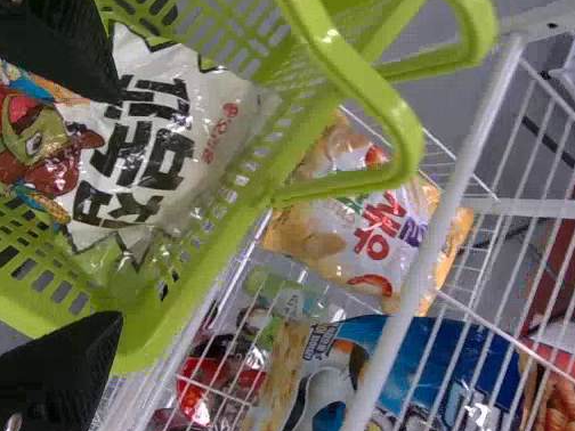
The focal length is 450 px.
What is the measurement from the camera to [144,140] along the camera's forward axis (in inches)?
10.23

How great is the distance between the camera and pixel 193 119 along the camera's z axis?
10.74 inches

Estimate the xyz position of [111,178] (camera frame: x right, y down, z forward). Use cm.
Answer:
(-10.0, -2.1, 25.5)

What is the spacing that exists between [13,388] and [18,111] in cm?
20.0

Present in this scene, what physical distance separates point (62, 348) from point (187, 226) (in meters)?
0.167

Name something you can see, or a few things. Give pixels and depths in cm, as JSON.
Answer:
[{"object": "white bag", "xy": [160, 139], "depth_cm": 26.3}]

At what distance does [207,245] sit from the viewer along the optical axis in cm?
26.1

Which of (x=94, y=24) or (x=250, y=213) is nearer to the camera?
(x=94, y=24)

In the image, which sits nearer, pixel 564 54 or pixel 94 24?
pixel 94 24

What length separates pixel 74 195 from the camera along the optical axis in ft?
0.828

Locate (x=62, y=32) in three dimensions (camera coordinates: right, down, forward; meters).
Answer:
(-0.063, -0.051, 0.124)

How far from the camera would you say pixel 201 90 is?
0.278 meters

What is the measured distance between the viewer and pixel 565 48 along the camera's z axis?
70.79 inches

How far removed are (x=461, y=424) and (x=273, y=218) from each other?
0.258 metres

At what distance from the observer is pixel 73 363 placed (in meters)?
0.122

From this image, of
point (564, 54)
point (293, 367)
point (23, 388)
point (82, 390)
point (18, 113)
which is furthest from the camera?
point (564, 54)

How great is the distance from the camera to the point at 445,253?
54.3cm

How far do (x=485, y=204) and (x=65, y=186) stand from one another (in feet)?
1.664
